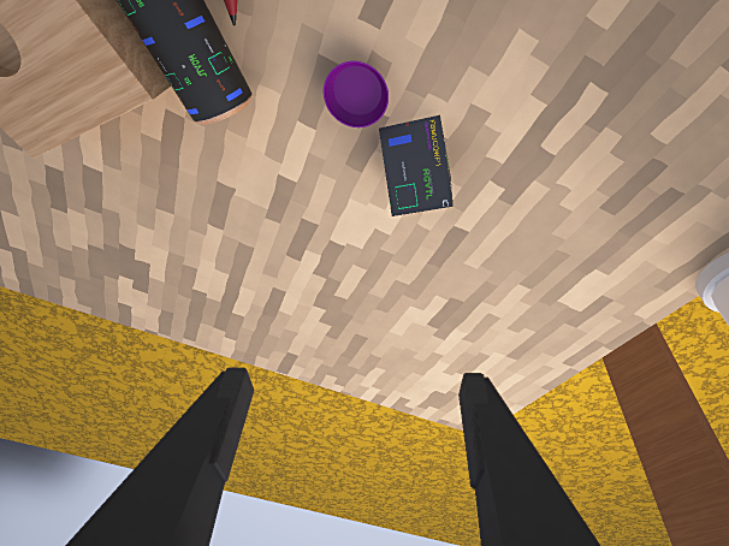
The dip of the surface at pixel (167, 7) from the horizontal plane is 33°.
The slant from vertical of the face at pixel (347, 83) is 90°.
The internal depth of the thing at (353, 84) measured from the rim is 11 millimeters.
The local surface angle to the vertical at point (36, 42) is 90°.
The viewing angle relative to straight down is 45°.
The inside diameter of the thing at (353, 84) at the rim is 52 millimeters.
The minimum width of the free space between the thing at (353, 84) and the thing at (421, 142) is 16 millimeters.
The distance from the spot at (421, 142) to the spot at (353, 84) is 76 millimeters.
